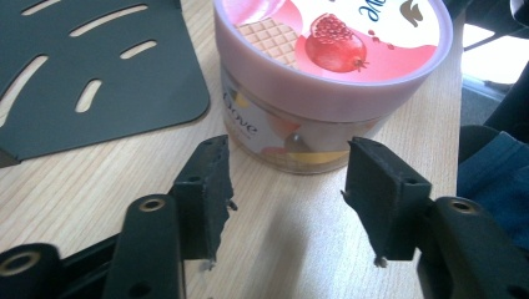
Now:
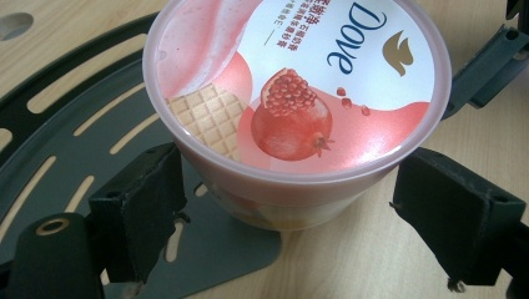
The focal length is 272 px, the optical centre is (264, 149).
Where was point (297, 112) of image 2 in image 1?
moved
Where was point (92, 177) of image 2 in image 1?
out of view
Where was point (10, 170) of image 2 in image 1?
out of view
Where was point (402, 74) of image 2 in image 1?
moved
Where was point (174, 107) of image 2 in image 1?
moved
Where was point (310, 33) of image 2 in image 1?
out of view
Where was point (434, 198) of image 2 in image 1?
on the gripper
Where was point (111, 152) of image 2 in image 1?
[23, 14]
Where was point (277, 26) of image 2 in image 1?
out of view
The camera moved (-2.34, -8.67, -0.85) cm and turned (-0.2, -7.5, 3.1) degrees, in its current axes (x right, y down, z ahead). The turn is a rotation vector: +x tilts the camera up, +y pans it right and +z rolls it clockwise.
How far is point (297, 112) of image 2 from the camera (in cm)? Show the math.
In image 1: it moved, so can't triangulate
Estimated depth ≈ 6.8 cm
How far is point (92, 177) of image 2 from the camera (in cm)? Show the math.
In image 1: out of view, so can't triangulate
Estimated depth ≈ 20.3 cm
